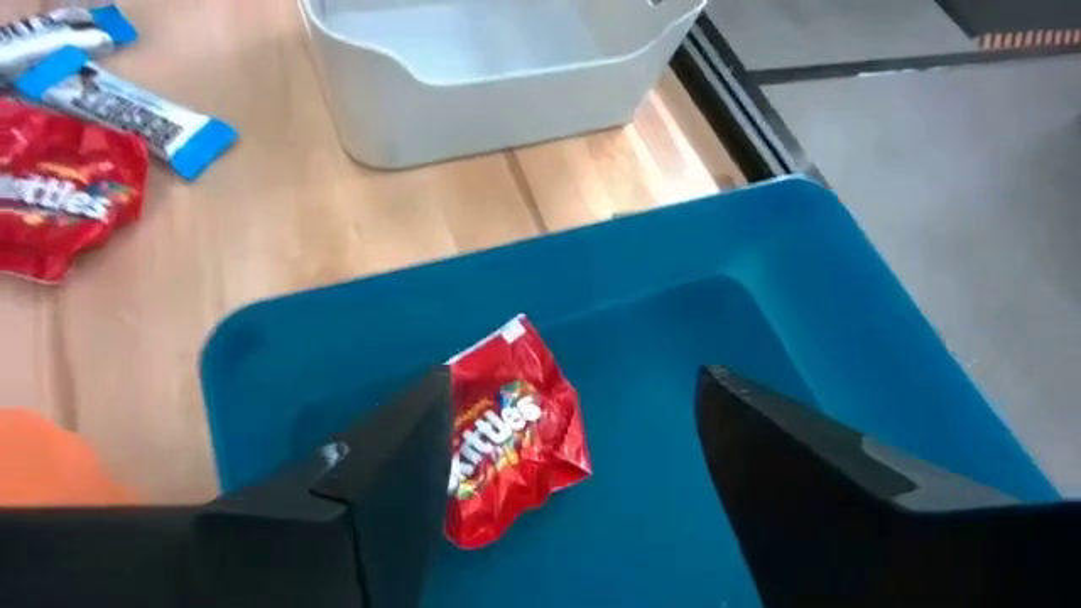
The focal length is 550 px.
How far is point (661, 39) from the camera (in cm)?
27.8
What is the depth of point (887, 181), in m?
1.663
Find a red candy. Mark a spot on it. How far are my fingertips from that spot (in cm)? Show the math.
Where the fingertips would meet: pixel (593, 394), depth: about 10.9 cm
Red candy: pixel (519, 456), depth: about 20.8 cm
Forward = object depth - fingertip depth = 20.8 - 10.9 = 9.9 cm
Right of the fingertips: about -1.8 cm
Down from the fingertips: about 4.0 cm
Distance = sqrt(forward^2 + right^2 + down^2) = sqrt(9.9^2 + (-1.8)^2 + 4.0^2) = 10.8 cm
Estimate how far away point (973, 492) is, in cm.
6.2
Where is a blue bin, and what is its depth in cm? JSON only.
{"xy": [737, 279], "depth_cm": 28.8}
